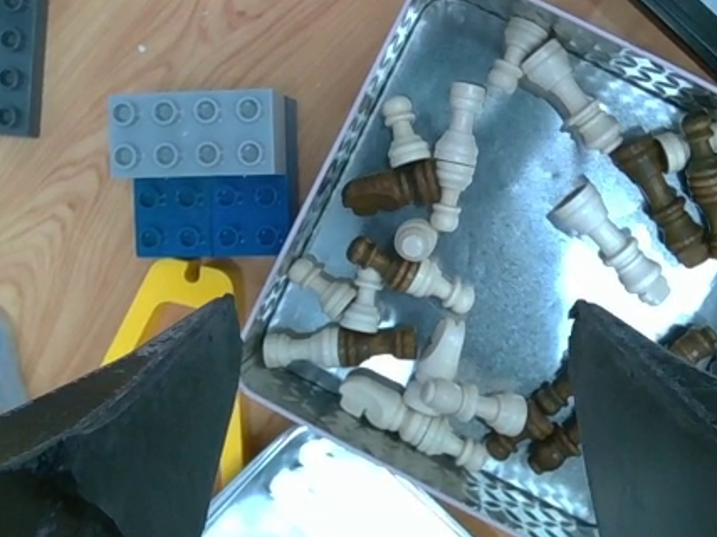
| tool tip to the dark turned-wood pawn @ (385, 190) along axis | 4 inches |
| lateral correction for the metal tin @ (533, 269) | right |
| jaw tips to the metal tin @ (533, 269) forward along the gripper's axis | 4 inches |
